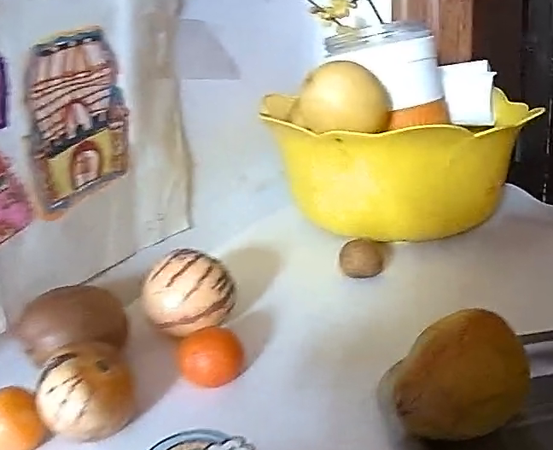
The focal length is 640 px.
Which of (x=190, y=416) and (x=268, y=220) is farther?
(x=268, y=220)

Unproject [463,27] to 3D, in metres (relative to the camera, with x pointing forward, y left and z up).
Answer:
(0.541, -0.160, 0.185)

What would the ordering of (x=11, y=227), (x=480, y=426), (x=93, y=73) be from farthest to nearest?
(x=93, y=73), (x=11, y=227), (x=480, y=426)

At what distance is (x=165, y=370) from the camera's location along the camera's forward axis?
0.337m

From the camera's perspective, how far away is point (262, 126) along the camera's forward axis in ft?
1.744

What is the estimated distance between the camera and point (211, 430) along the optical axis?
0.284 meters

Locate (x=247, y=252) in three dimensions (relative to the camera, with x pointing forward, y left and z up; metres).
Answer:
(0.479, 0.021, -0.020)

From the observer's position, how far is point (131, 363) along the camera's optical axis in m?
0.348

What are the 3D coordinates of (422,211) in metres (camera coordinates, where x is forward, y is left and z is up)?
(0.434, -0.101, 0.011)

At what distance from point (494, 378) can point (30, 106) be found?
0.916ft

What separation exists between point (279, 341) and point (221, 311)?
38 mm

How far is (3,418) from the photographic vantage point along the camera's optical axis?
26.8 cm

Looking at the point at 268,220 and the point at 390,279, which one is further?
the point at 268,220

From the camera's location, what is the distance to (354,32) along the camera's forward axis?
1.473 ft

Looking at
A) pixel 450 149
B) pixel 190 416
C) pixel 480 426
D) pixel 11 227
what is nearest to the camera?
pixel 480 426

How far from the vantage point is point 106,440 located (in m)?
0.284

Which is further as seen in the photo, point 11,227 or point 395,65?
point 395,65

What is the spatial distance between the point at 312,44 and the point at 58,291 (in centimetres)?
33.9

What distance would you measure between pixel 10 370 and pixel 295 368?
164mm

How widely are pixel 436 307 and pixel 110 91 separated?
24.5 centimetres

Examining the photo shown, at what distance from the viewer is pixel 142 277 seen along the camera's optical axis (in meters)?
0.432

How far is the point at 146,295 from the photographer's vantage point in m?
0.359

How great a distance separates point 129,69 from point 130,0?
4.6 centimetres
